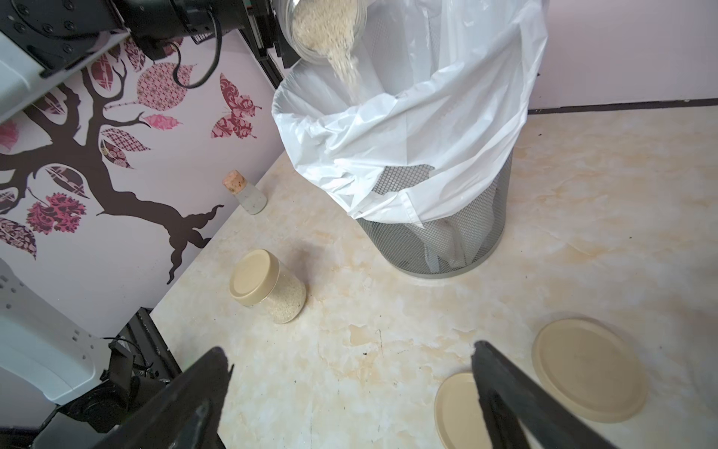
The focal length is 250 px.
the surface at (631, 89) observed depth (centimetres) ... 43
the surface at (248, 28) camera distance (centimetres) ... 25
the surface at (382, 300) vs the surface at (296, 216) closest ... surface at (382, 300)
the surface at (119, 131) rearward offset from the surface at (644, 264) (centimetres) ... 30
the surface at (239, 195) camera range (centimetres) ... 66
